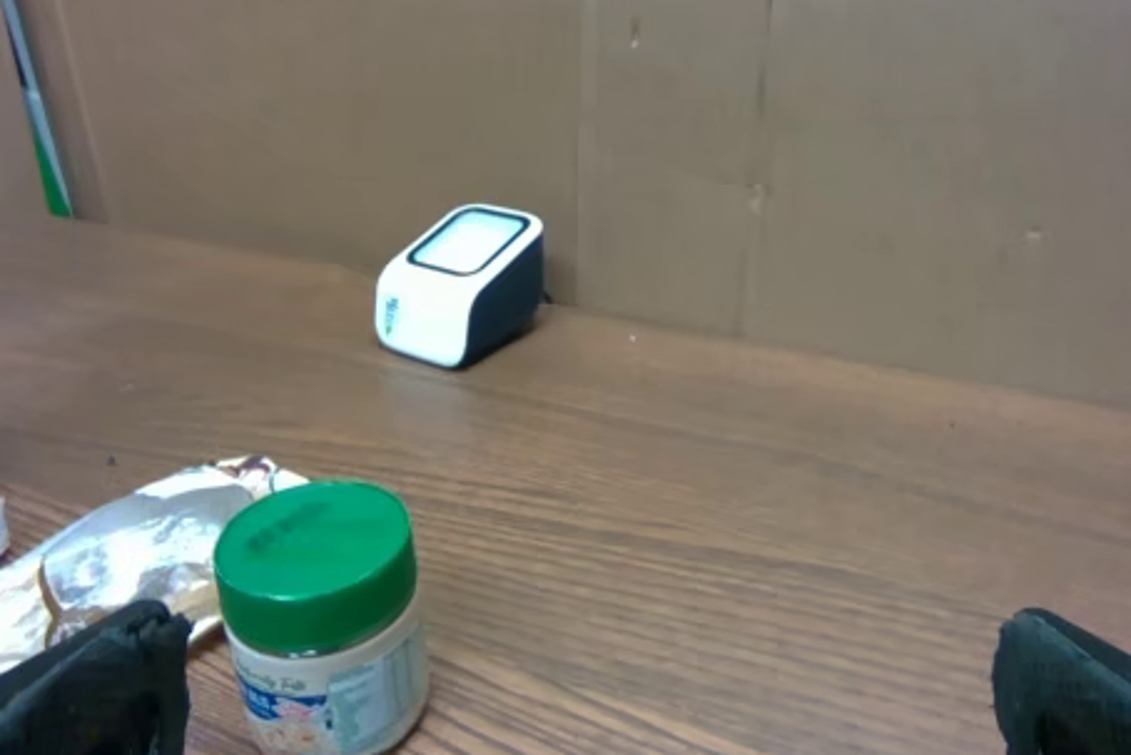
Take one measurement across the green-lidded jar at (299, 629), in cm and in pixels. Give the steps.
Physical size ≈ 6.1 cm
Opposite edges: (229, 642), (418, 610)
Size in the image = √((418 - 229)² + (642 - 610)²) = 192 px
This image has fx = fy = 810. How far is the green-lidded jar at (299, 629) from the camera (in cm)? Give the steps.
Depth = focal length × physical size / size in the image = 810 × 6.1 / 192 = 25.7 cm
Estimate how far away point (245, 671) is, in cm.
26.8
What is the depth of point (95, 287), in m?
0.722
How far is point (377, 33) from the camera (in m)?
0.698
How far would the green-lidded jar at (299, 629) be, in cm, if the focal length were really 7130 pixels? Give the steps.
Depth = focal length × physical size / size in the image = 7130 × 6.1 / 192 = 226.5 cm
